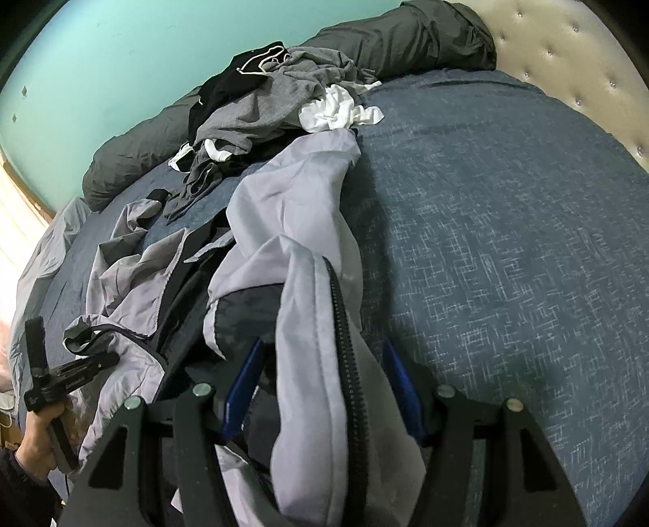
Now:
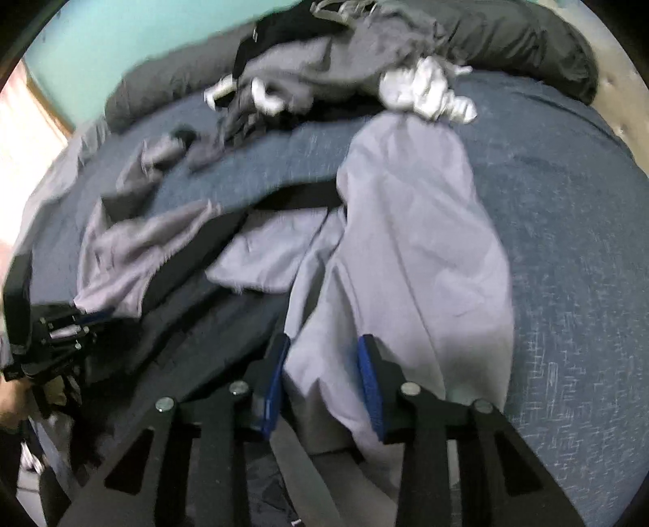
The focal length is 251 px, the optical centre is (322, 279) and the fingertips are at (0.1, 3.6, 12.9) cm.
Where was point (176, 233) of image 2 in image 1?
[171, 257]
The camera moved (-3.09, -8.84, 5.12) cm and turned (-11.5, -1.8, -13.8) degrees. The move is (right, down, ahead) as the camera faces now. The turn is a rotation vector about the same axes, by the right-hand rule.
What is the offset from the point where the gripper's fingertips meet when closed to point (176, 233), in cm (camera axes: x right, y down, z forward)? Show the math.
Match in image 1: (171, 257)
Lens distortion: too large to triangulate
Depth ~ 22.1 cm
Right of the camera ~ -14.8 cm
Down from the camera ~ -4.7 cm
From the fingertips = (right, down, depth) - fingertips = (-14.8, -4.7, 22.1) - (0.1, 3.6, 12.9) = (-14.9, -8.3, 9.2) cm
If I closed now, would that point be between the fingertips? no
